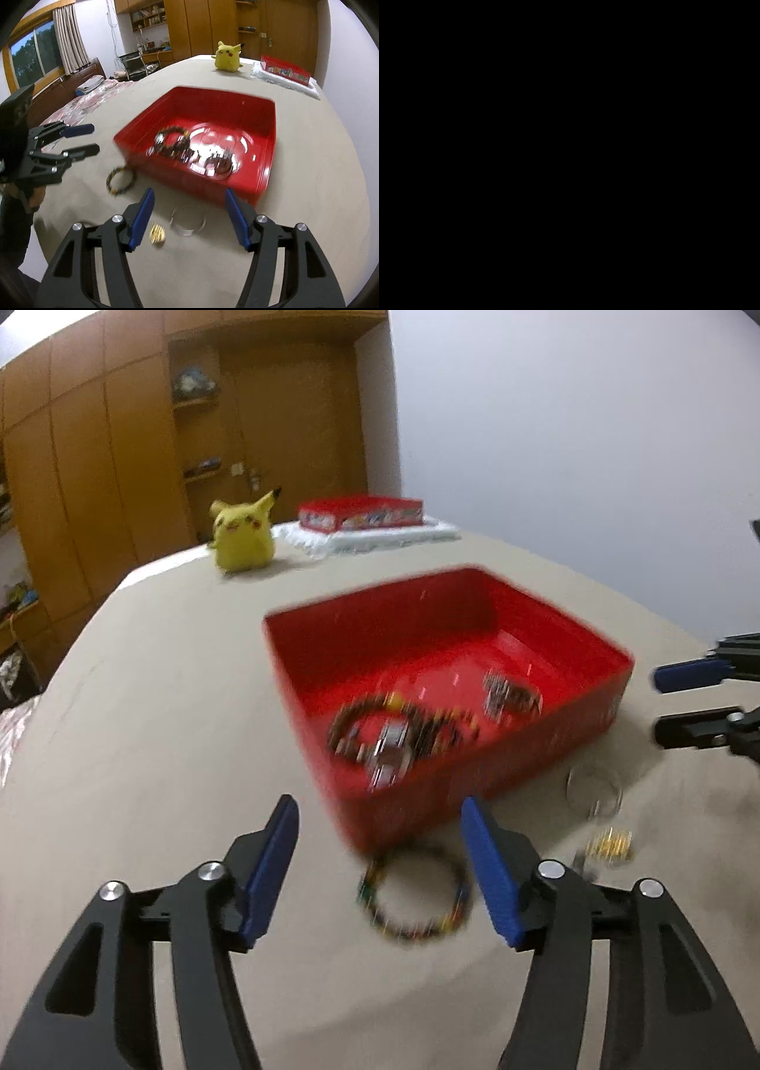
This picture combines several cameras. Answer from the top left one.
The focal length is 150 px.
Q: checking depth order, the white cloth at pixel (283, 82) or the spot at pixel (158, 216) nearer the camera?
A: The spot at pixel (158, 216)
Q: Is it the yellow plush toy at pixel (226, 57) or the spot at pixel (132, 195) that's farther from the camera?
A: The yellow plush toy at pixel (226, 57)
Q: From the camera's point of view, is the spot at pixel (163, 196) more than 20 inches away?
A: No
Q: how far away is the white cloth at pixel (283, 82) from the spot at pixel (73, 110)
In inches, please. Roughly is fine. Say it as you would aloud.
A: Eighty-nine inches
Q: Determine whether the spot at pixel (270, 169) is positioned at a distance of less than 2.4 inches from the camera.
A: No
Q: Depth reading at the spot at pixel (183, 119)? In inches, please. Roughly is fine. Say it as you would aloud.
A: Fourteen inches
